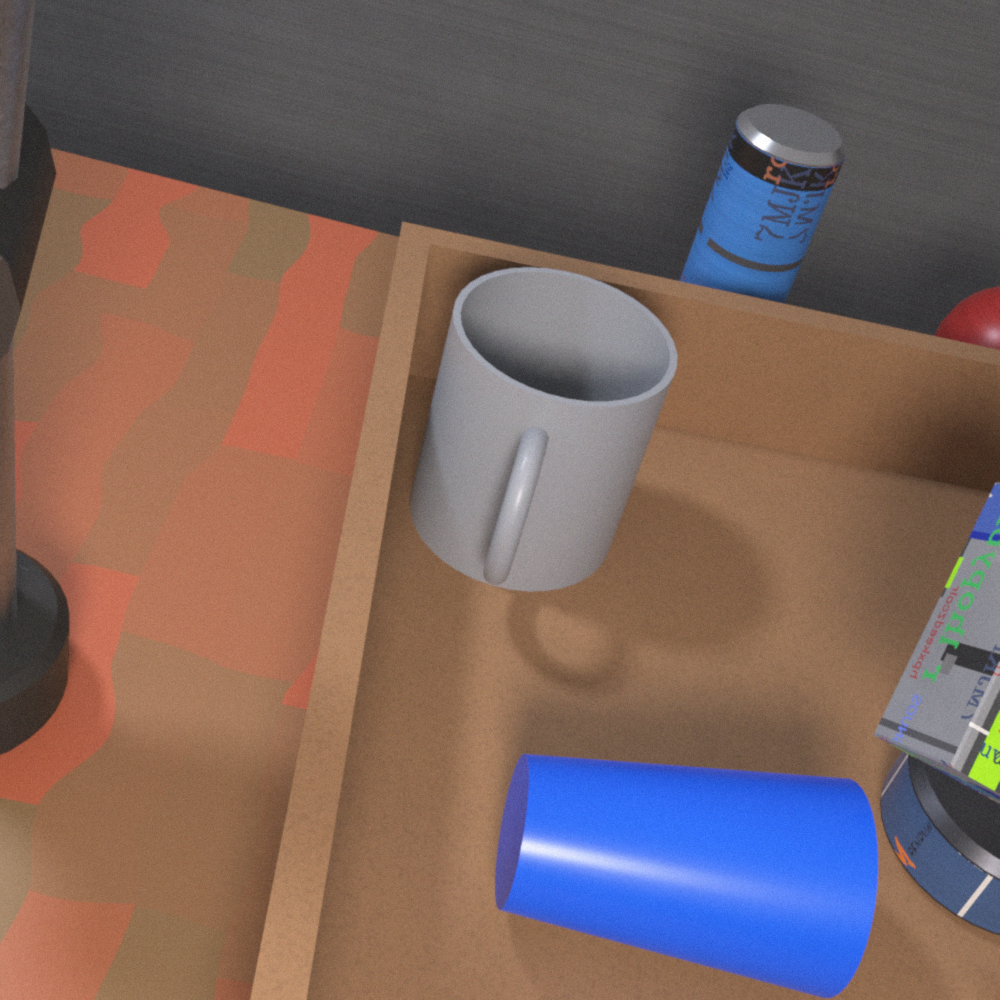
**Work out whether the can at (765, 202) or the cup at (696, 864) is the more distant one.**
The can.

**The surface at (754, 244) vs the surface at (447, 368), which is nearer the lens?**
The surface at (447, 368).

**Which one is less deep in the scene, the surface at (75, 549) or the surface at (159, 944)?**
The surface at (159, 944).

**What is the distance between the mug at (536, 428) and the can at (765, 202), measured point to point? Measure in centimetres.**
20.3 cm.

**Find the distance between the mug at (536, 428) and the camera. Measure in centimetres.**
52.1 cm.

